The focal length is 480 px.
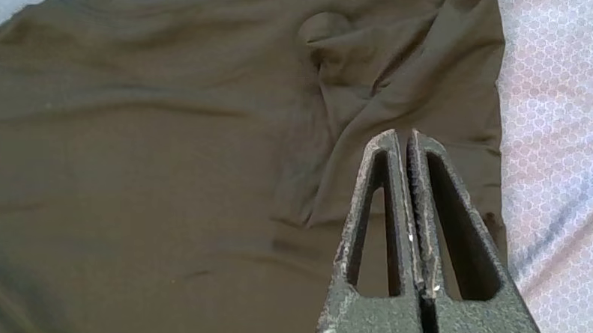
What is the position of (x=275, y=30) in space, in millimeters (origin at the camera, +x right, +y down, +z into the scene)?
(-16, -110, 393)

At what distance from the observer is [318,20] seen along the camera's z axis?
14.69 inches

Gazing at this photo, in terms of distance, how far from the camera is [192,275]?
0.414 m

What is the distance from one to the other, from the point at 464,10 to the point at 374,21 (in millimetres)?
71

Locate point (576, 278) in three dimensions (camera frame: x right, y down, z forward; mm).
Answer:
(209, 85, 337)

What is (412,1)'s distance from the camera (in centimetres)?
36.3

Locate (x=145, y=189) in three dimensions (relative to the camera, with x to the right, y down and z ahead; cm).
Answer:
(-12.3, 1.9, 42.2)

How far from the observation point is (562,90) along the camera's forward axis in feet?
1.104

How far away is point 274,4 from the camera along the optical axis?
39.1cm

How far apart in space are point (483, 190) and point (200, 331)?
0.259 m

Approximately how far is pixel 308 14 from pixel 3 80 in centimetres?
28.2

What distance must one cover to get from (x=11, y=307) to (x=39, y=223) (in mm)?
80

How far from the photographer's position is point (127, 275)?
17.06 inches

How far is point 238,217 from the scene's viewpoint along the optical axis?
0.403 metres

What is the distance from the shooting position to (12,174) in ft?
1.517

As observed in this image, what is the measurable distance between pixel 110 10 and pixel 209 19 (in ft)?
0.300

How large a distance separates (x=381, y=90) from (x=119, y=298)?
0.283 m

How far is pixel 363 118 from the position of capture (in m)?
0.365
